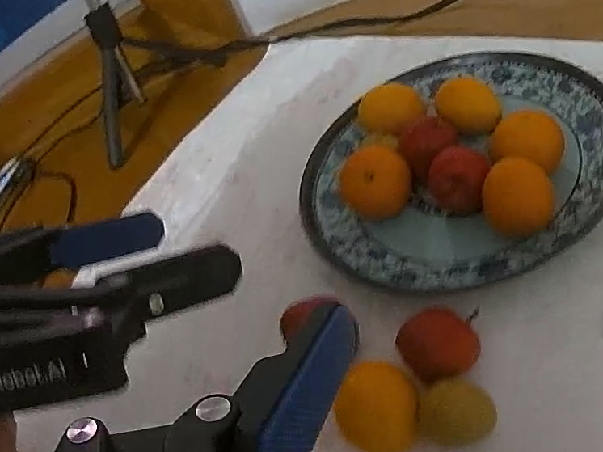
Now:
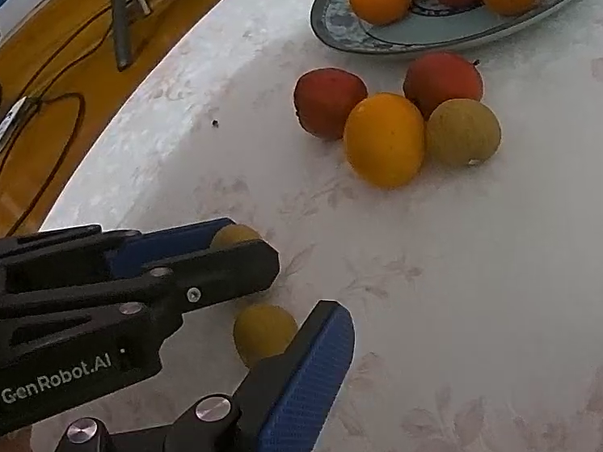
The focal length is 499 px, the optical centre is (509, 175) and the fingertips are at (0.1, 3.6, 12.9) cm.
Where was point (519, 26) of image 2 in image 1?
[526, 260]
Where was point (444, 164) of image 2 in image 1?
[437, 440]
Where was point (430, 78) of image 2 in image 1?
[424, 344]
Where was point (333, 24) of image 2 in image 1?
[324, 207]
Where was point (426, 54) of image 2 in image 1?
[421, 304]
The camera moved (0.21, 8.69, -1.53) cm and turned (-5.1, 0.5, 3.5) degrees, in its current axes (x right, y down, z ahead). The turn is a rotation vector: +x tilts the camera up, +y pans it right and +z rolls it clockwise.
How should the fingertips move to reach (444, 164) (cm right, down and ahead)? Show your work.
Match in image 1: (437, 440)
Lens distortion: too large to triangulate
Depth ≈ 18.4 cm
Right of the camera = (x − centre x) × depth ÷ focal length = (444 − 509) × 18.4 ÷ 499 = -2.4 cm
Down from the camera = (y − centre y) × depth ÷ focal length = (164 − 175) × 18.4 ÷ 499 = -0.4 cm
Offset = (right, down, depth) − fingertips = (-2.4, -0.4, 18.4) − (0.1, 3.6, 12.9) = (-2.5, -4.0, 5.5) cm
Is that point where the fingertips would close? no
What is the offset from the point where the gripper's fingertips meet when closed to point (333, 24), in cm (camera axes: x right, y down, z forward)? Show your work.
Match in image 1: (324, 207)
Lens distortion: too large to triangulate
Depth ≈ 26.5 cm
Right of the camera ≈ -10.1 cm
Down from the camera ≈ -8.7 cm
Offset = (right, down, depth) − fingertips = (-10.1, -8.7, 26.5) − (0.1, 3.6, 12.9) = (-10.2, -12.3, 13.6) cm
Is that point where the fingertips would close? no
